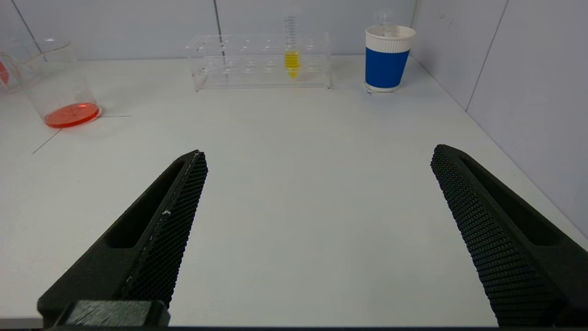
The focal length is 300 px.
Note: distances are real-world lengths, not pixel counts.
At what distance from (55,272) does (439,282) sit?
309 mm

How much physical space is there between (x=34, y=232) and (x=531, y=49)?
0.535 metres

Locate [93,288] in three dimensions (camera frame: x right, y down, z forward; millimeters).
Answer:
(-45, 26, 65)

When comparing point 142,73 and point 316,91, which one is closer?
point 316,91

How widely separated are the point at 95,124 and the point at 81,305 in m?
0.459

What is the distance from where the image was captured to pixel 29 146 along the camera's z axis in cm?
39.1

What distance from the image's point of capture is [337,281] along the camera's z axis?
0.233 meters

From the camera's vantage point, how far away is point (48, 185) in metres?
0.329

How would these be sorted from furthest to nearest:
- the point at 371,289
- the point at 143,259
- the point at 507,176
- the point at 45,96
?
the point at 45,96
the point at 507,176
the point at 371,289
the point at 143,259

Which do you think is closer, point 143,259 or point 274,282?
point 143,259

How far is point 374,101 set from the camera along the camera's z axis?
1.562 feet

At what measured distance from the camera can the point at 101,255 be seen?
0.073m

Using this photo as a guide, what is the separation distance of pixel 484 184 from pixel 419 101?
0.417 m

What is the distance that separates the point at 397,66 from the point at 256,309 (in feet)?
1.350

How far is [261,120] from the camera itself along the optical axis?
1.429 ft

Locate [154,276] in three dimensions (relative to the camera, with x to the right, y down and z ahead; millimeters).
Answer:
(-37, 28, 79)

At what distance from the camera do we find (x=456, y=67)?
1.542 feet

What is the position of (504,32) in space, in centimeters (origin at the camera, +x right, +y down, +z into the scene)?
(25.4, -16.6, 36.1)

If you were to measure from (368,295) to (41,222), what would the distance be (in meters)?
0.310

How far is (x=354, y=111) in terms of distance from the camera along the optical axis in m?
0.449

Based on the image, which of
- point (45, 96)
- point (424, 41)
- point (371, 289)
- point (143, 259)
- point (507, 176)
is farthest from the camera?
point (424, 41)

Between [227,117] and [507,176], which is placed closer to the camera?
[507,176]

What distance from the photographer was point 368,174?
13.21 inches
